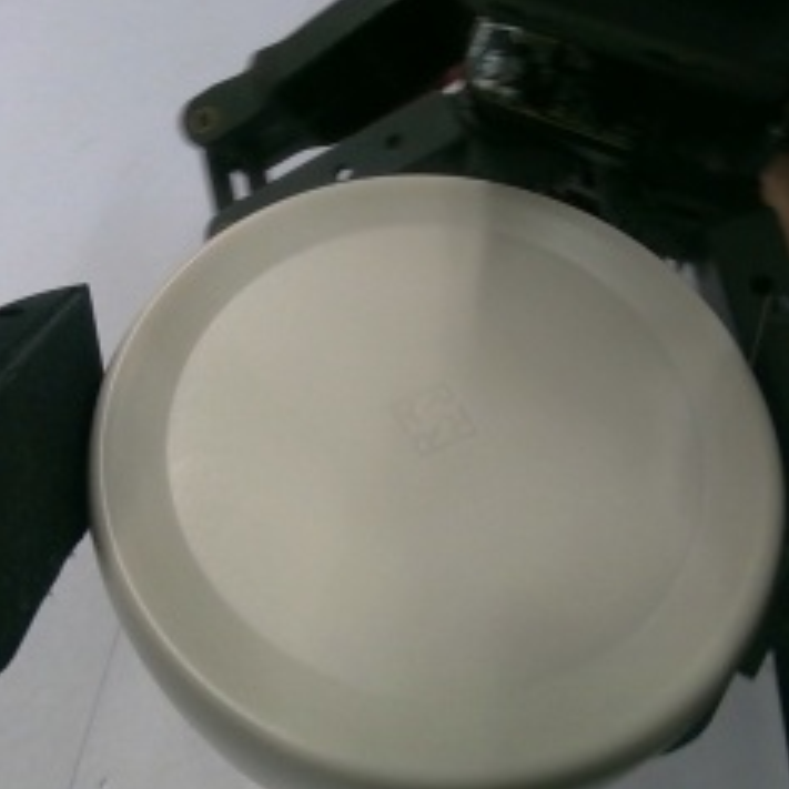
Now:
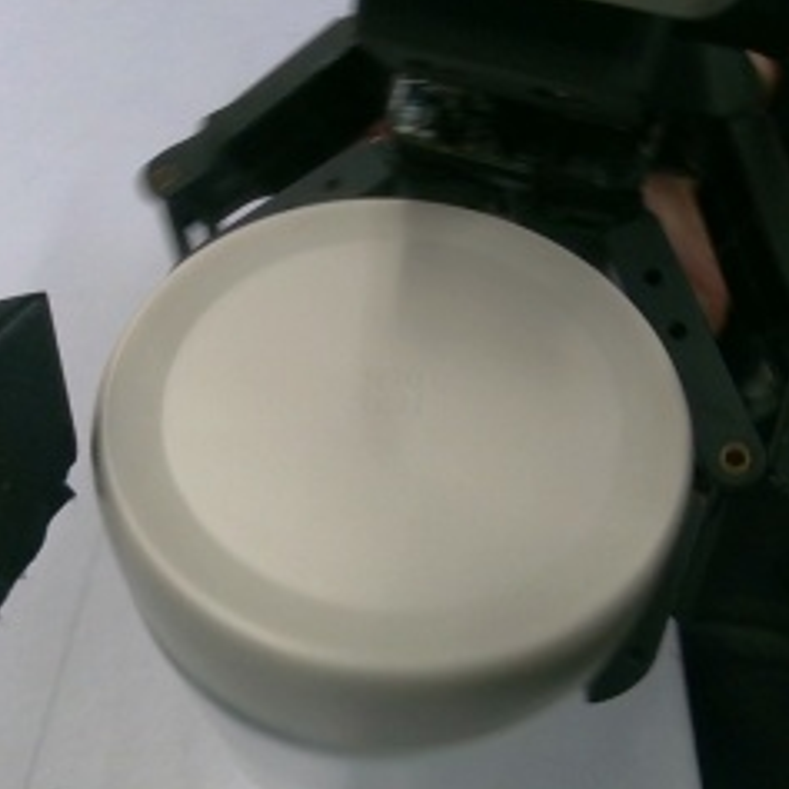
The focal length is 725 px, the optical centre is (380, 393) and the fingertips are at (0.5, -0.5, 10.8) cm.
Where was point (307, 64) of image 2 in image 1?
out of view
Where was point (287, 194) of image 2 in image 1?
[343, 147]
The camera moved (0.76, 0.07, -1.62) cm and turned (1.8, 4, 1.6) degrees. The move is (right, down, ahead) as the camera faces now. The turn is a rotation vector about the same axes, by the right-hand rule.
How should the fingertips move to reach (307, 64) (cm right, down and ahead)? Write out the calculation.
Match in image 1: out of view, so can't triangulate
Depth ≈ 14.2 cm
Right of the camera = (x - centre x) × depth / focal length = (307 - 380) × 14.2 / 725 = -1.4 cm
Down from the camera = (y - centre y) × depth / focal length = (64 - 393) × 14.2 / 725 = -6.4 cm
From the fingertips = (right, down, depth) - fingertips = (-1.4, -6.4, 14.2) - (0.5, -0.5, 10.8) = (-1.9, -5.9, 3.4) cm
Between the fingers? no
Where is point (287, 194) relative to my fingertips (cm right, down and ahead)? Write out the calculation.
Match in image 1: (343, 147)
Lens distortion: small
Without the rotation = (343, 147) rotated by (-1.8, -4, -1.6) degrees = (286, 173)
Shift in y = 173 - 194 = -21 px
Pixels from centre = 173 - 393 = -220 px
Depth = (focal length × move down - pixels from centre × move ahead) / shift = (725 × 0.07 - (-220) × (-1.62)) / (-21) = (50.75 - 356.4) / (-21) = -305.65 / (-21) = 14.6 cm
Right of the camera = (x - centre x) × depth / focal length = (287 - 380) × 14.6 / 725 = -1.9 cm
Down from the camera = (y - centre y) × depth / focal length = (194 - 393) × 14.6 / 725 = -4.0 cm
From the fingertips = (right, down, depth) - fingertips = (-1.9, -4.0, 14.6) - (0.5, -0.5, 10.8) = (-2.4, -3.5, 3.8) cm
Between the fingers? no
